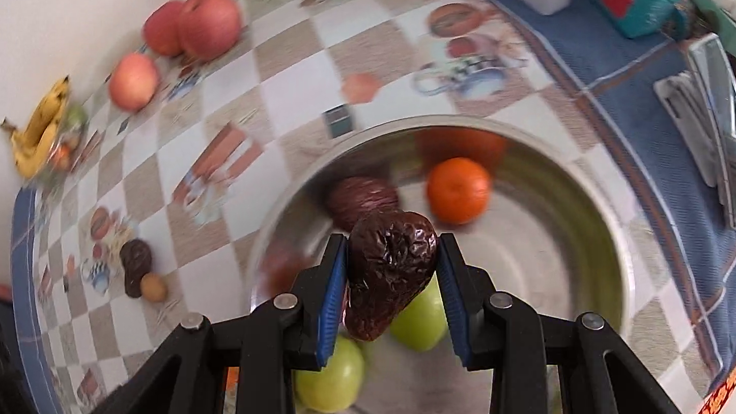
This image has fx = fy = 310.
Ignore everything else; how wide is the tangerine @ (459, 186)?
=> 3.7cm.
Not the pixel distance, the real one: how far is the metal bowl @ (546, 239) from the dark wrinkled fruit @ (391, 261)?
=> 12.6cm.
